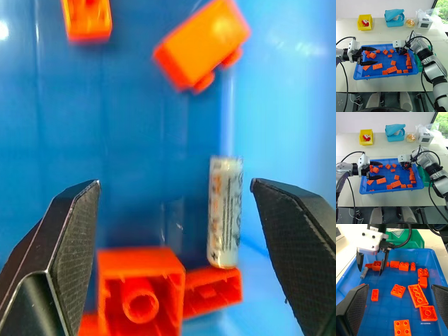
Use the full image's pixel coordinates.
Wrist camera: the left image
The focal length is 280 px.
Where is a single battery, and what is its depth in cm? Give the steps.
Location: (225, 211)
Opposite edges: (222, 268), (226, 157)
Span in the image = √((226 − 222)² + (268 − 157)²) = 111 px
Real span ≈ 4.9 cm
Distance = focal length × real span / span in the image = 280 × 4.9 / 111 = 12.4 cm
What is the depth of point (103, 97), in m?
0.12
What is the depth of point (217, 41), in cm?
11.1
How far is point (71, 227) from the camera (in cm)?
7.2
